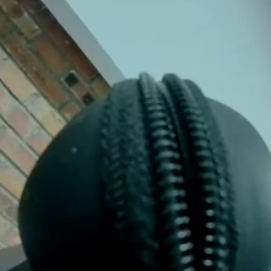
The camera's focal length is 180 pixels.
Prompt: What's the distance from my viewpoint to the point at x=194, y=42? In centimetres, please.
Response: Looks like 52.8 centimetres.

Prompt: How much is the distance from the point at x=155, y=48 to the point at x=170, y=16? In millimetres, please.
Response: ~136 millimetres

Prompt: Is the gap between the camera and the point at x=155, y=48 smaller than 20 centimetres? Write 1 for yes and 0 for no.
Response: 0

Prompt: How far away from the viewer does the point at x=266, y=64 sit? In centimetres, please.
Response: Around 83.7 centimetres.

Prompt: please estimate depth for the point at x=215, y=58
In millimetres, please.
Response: 583 millimetres.

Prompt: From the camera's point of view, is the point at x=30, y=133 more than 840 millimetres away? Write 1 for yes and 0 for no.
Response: 0

